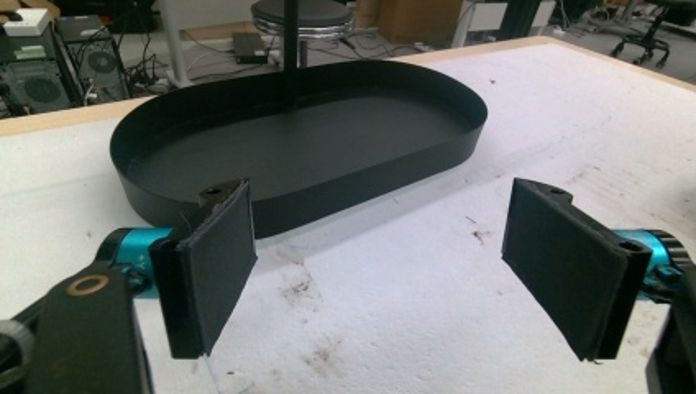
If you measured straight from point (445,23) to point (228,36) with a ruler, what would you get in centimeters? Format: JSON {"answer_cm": 149.6}
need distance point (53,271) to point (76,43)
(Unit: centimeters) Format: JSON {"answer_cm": 138.6}
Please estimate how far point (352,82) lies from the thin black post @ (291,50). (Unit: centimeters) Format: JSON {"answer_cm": 8.4}
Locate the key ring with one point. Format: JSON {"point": null}
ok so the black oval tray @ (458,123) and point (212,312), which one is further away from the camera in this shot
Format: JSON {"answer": "black oval tray @ (458,123)"}
